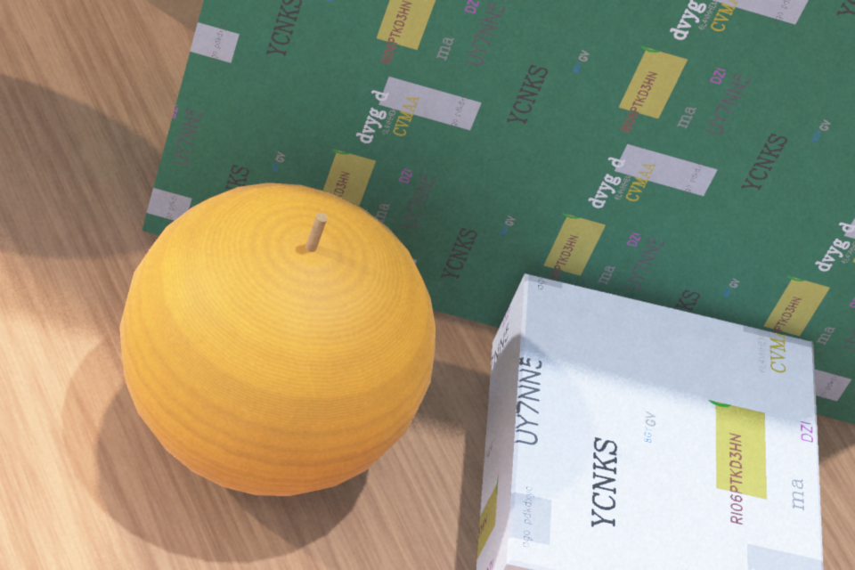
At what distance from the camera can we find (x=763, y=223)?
0.553 meters

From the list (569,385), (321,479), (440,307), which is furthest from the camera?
(440,307)

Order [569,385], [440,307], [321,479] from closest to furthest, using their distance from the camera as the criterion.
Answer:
1. [321,479]
2. [569,385]
3. [440,307]

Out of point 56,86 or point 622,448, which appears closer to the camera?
point 622,448

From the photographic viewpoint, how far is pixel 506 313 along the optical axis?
0.588 metres

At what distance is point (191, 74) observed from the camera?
0.539 m

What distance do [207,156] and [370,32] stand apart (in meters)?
0.059

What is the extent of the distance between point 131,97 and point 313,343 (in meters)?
0.139

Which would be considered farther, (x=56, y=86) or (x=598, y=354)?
(x=56, y=86)

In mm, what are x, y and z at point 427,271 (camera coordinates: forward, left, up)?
(580, 0, 3)

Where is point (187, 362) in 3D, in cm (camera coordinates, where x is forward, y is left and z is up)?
(49.9, 5.1, -1.7)

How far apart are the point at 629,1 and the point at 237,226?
9.8cm

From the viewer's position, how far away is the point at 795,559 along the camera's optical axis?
1.751 feet

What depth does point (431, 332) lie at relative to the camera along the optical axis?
523mm

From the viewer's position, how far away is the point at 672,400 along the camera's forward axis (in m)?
0.554

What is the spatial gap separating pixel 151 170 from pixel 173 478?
94 millimetres

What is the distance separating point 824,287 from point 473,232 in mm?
86

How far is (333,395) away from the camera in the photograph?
1.639 feet

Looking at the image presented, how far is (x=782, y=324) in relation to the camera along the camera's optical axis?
0.578 meters

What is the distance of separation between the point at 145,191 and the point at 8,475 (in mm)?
95

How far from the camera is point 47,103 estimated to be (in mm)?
601

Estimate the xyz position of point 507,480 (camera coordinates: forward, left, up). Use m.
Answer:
(0.533, -0.018, -0.044)
